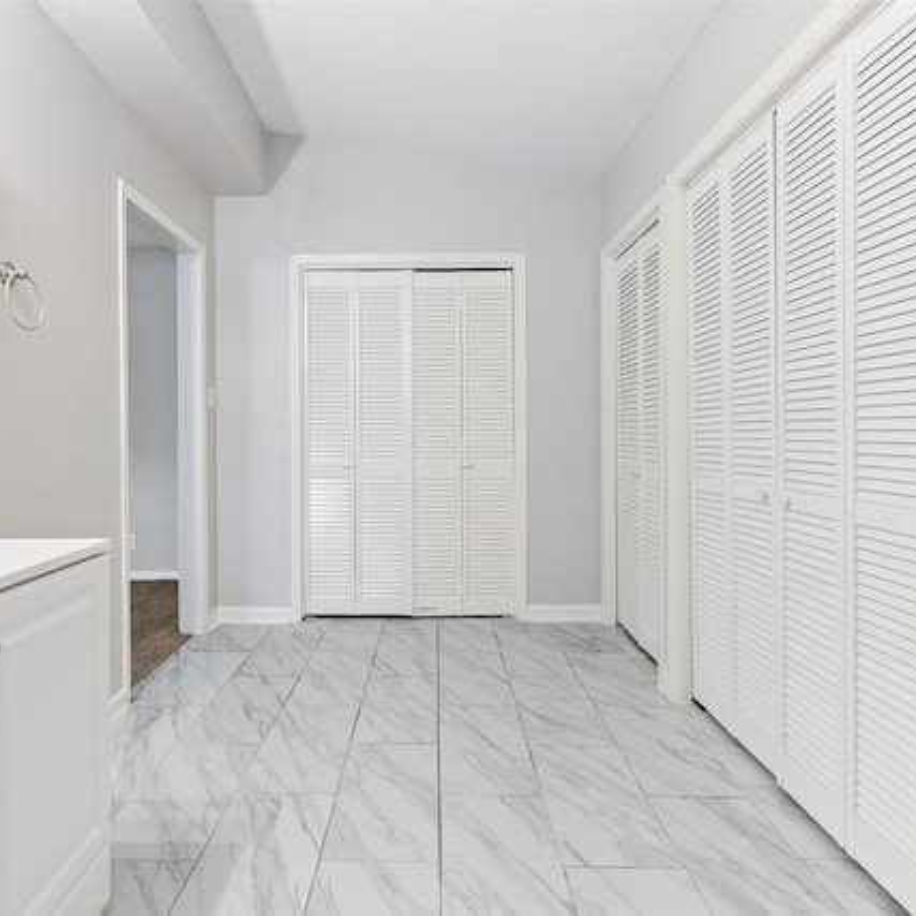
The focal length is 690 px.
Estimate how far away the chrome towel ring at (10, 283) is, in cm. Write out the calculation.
Opposite edges: (12, 262), (28, 331)
Actual span ≈ 21.5 cm
Span in pixels = √((28 − 12)² + (331 − 262)²) = 71 px
Distance = focal length × actual span / span in pixels = 690 × 21.5 / 71 = 208.9 cm
